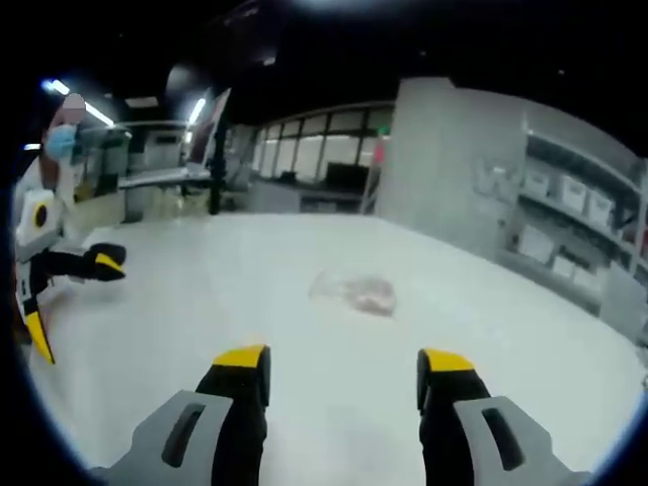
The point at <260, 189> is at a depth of 2.440 m.
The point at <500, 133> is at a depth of 1.656 m.
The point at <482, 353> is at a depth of 0.215 m.
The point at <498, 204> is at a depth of 1.862 m.
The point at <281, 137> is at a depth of 4.653 m.
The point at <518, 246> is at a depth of 1.534 m.
